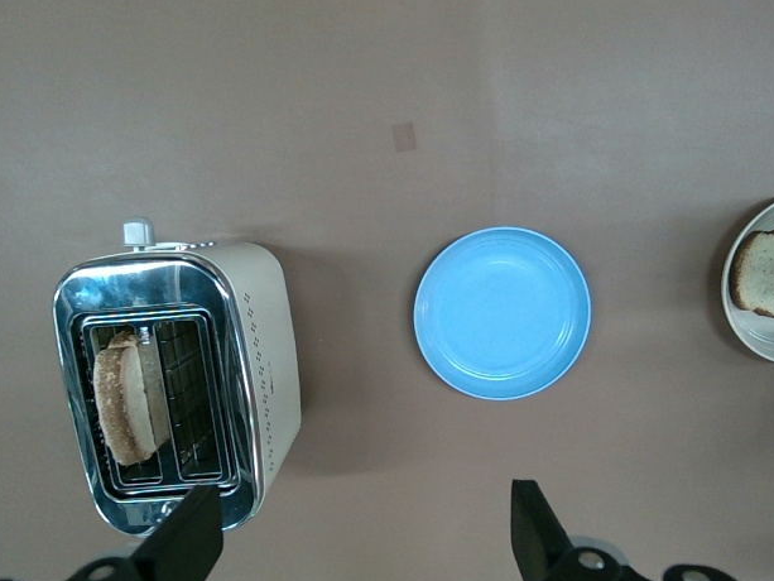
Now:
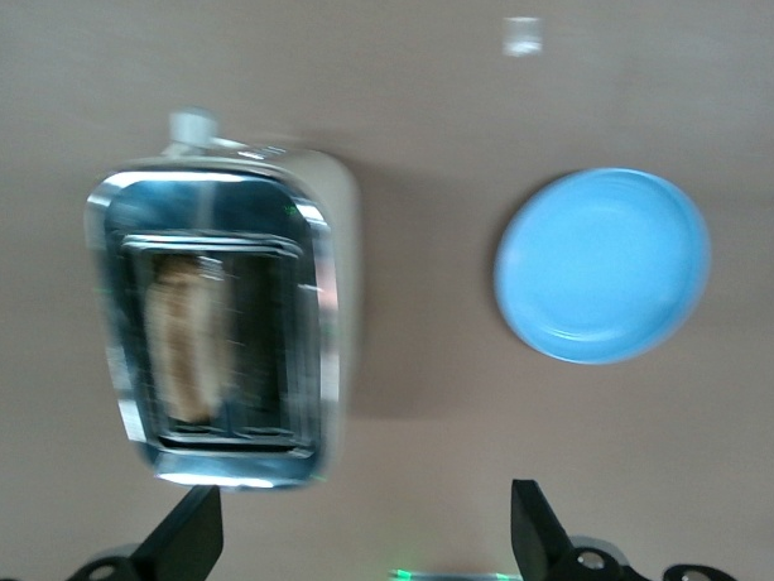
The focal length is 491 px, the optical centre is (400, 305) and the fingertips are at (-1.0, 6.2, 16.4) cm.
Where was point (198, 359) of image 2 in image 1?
[135, 409]
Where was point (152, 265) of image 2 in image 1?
[97, 337]
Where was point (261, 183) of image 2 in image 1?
[181, 266]
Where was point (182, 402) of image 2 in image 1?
[121, 446]
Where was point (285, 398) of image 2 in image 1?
[216, 442]
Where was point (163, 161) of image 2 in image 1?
[107, 257]
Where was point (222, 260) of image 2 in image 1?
[154, 328]
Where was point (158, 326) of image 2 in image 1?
[102, 381]
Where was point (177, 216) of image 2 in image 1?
[117, 297]
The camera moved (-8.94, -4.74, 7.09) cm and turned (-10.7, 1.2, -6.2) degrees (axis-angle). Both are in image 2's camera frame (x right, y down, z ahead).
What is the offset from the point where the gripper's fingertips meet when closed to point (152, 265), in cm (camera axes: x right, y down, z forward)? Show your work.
Same point in image 1: (97, 337)
Lens distortion: small
Corrected for the turn = (97, 337) rotated by (10.7, -1.2, 6.2) degrees = (82, 210)
Disparity in x = 82 - 152 = -70 px
Pixels from centre = 82 - 400 = -318 px
Depth = (focal length · move right - pixels from centre · move ahead) / disparity = (491 · (-8.94) - (-318) · 7.09) / (-70) = (-4389.54 - (-2254.62)) / (-70) = -2134.92 / (-70) = 30.5 cm
Right of the camera = (x - centre x) · depth / focal length = (152 - 400) · 30.5 / 491 = -15.4 cm
Down from the camera = (y - centre y) · depth / focal length = (265 - 305) · 30.5 / 491 = -2.5 cm
Offset = (right, down, depth) - fingertips = (-15.4, -2.5, 30.5) - (-1.0, 6.2, 16.4) = (-14.4, -8.7, 14.1) cm
Between the fingers? no
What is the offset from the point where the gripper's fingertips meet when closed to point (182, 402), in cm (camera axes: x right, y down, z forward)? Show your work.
Same point in image 1: (121, 446)
Lens distortion: small
Corrected for the turn = (121, 446) rotated by (10.7, -1.2, 6.2) degrees = (107, 321)
Disparity in y = 321 - 402 = -81 px
Pixels from centre = 321 - 305 = 16 px
Depth = (focal length · move down - pixels from centre · move ahead) / disparity = (491 · (-4.74) - 16 · 7.09) / (-81) = (-2327.34 - 113.44) / (-81) = -2440.78 / (-81) = 30.1 cm
Right of the camera = (x - centre x) · depth / focal length = (182 - 400) · 30.1 / 491 = -13.4 cm
Down from the camera = (y - centre y) · depth / focal length = (402 - 305) · 30.1 / 491 = 5.9 cm
Offset = (right, down, depth) - fingertips = (-13.4, 5.9, 30.1) - (-1.0, 6.2, 16.4) = (-12.4, -0.3, 13.7) cm
Between the fingers? no
